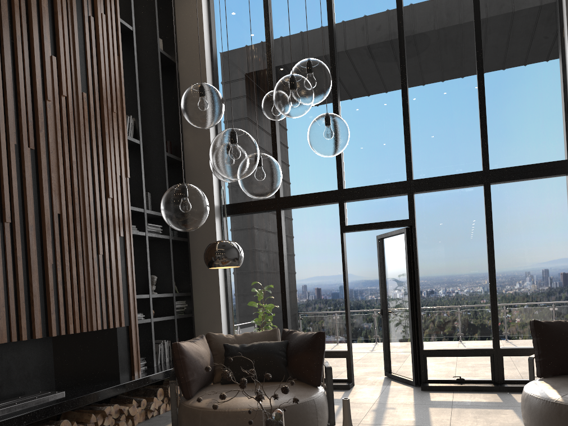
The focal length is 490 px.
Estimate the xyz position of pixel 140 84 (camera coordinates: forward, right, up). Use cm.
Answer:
(682, -188, 166)

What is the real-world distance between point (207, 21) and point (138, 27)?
950 mm

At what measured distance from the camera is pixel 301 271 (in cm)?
651

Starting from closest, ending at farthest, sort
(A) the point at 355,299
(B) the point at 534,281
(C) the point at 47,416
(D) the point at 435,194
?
(C) the point at 47,416 < (B) the point at 534,281 < (D) the point at 435,194 < (A) the point at 355,299

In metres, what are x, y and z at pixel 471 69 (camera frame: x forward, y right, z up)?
(6.11, 2.20, 1.65)

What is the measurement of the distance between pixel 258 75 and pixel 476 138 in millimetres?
2994

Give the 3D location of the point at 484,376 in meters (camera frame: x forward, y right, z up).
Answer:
(5.55, 2.35, -1.91)

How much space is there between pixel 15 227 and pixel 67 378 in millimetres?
1666

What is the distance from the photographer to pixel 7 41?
4.28 metres

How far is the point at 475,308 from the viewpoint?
571cm

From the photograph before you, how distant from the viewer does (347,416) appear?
219 cm

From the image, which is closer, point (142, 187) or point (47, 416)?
point (47, 416)

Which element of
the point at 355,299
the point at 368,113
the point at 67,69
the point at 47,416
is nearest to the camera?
the point at 47,416

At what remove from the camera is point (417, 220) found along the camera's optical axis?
20.0ft

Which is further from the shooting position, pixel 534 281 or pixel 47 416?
pixel 534 281

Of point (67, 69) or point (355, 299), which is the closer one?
point (67, 69)

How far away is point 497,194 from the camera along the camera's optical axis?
581 cm

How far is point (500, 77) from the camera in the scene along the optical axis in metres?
5.99

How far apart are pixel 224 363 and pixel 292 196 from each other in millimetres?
2653

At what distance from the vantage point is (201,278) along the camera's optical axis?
6714 mm

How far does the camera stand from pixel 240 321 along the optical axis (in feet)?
22.1

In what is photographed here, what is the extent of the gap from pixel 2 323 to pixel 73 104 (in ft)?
7.26

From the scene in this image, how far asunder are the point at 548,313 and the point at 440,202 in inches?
69.7
